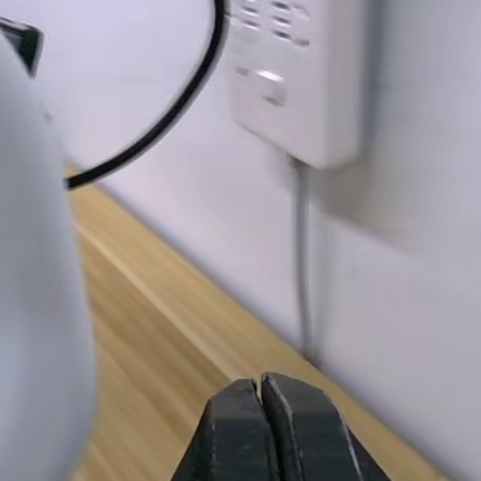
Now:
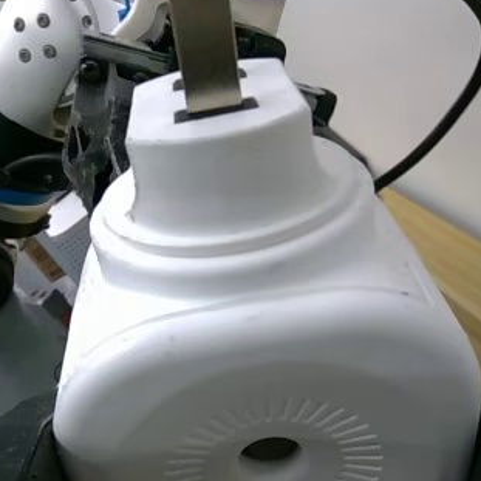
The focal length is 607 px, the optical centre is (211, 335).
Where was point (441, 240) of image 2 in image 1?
[165, 266]
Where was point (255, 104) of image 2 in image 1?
moved
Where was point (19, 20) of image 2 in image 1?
out of view
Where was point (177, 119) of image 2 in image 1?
out of view
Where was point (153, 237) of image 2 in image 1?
moved
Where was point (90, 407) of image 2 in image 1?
moved
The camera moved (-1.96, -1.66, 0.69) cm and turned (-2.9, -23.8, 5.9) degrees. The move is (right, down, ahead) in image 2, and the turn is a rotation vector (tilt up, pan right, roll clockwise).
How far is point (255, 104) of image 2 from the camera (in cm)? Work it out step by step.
Match in image 1: it moved, so can't triangulate
Depth ≈ 7.1 cm
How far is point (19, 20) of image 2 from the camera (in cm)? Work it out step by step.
Match in image 1: out of view, so can't triangulate
Depth ≈ 25.5 cm
